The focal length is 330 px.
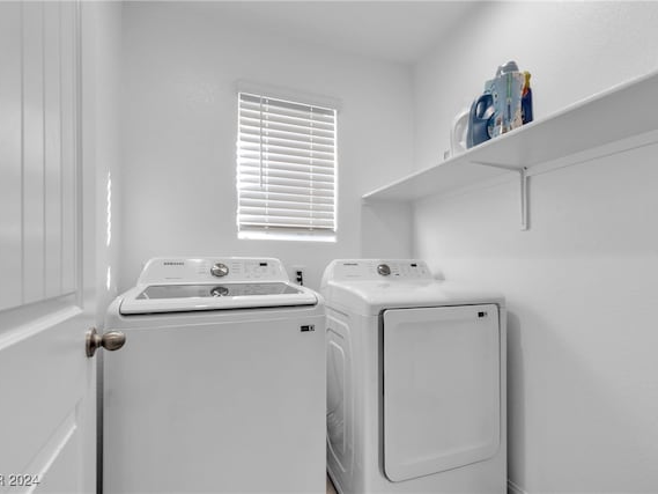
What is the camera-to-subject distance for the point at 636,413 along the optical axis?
1132 mm

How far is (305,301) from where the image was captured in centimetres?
129

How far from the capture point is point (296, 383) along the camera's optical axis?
1269mm

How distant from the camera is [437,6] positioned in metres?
1.95

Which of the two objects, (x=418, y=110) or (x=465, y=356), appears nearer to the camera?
(x=465, y=356)

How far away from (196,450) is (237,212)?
4.46 ft

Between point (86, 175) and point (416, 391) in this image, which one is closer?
point (86, 175)

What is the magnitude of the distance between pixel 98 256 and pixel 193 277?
52 cm

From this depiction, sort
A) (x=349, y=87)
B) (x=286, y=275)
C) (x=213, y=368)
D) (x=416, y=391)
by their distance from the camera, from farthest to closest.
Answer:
(x=349, y=87), (x=286, y=275), (x=416, y=391), (x=213, y=368)

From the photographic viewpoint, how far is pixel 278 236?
2246 millimetres

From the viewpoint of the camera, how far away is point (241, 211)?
7.10ft

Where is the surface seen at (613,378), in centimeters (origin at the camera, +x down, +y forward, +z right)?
(50, 120, 108)

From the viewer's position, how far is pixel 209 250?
209 cm

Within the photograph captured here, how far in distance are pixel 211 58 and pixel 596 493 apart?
2944 millimetres

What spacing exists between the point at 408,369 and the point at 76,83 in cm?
139

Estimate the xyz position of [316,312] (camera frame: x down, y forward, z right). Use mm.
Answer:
(260, 1298, -48)

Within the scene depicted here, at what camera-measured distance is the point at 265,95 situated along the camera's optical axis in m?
2.19

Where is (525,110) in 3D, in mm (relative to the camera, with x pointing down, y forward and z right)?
(-601, 1410, 868)

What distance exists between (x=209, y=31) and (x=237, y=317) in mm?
1903

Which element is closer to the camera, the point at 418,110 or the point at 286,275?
the point at 286,275

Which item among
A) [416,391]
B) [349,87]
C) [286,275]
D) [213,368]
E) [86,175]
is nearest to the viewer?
[86,175]

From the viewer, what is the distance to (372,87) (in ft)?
8.08

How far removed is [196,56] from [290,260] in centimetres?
141
